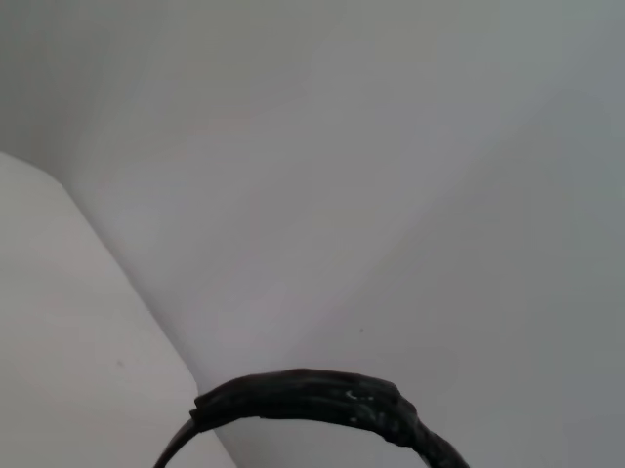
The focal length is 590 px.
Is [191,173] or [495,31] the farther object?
[191,173]

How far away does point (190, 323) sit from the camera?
2.059 ft

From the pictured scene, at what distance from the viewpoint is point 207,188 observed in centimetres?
67.8

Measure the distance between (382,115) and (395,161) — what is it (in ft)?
0.18

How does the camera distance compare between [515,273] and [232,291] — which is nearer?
[515,273]

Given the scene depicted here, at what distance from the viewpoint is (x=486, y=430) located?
0.45 metres

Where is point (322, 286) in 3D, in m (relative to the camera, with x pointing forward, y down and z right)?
(0.559, 0.048, 0.003)

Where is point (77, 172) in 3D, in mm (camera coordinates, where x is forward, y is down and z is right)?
(815, -87, -330)

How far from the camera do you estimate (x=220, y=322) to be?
608mm

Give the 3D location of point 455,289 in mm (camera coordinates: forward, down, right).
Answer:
(492, 45, 113)

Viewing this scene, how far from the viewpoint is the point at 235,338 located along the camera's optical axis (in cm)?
59.2

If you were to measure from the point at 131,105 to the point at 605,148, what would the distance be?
0.59 m

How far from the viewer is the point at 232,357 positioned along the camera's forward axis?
1.924 ft

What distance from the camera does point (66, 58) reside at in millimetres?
919

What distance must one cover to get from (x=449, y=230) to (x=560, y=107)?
135mm

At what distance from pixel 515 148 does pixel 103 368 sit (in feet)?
1.27

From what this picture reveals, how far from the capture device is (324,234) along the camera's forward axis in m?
0.58

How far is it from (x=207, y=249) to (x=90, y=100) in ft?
1.16

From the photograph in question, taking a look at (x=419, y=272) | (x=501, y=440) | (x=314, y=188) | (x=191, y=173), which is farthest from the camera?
(x=191, y=173)

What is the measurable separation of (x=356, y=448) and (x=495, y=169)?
26.2 cm

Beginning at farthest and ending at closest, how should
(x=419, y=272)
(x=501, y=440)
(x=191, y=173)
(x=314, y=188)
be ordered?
(x=191, y=173), (x=314, y=188), (x=419, y=272), (x=501, y=440)

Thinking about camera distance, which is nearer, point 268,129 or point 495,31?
point 495,31

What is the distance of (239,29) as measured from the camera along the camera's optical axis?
2.389ft
